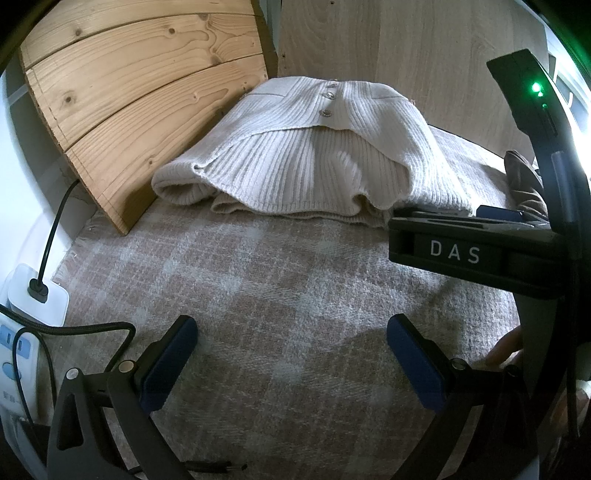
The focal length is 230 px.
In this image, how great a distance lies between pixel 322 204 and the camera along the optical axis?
0.527 ft

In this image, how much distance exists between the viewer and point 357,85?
0.695 feet

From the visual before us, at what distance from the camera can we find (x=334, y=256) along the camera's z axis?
0.156 metres

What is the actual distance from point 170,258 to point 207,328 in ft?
0.211

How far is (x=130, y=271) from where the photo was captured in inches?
5.78

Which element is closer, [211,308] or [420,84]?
[211,308]

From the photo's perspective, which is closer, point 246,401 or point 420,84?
point 246,401

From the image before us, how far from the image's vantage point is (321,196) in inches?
6.41

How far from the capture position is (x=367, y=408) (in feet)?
0.314

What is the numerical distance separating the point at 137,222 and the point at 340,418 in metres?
0.219

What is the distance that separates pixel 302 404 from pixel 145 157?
9.32 inches

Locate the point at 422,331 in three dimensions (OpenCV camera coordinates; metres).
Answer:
(0.083, 0.052, 0.120)

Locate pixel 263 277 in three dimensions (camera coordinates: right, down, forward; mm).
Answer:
(-17, 18, 147)

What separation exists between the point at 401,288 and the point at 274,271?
8.6cm

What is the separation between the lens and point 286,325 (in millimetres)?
128

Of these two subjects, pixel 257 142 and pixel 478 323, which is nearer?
pixel 478 323

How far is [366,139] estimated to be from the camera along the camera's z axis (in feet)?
0.530
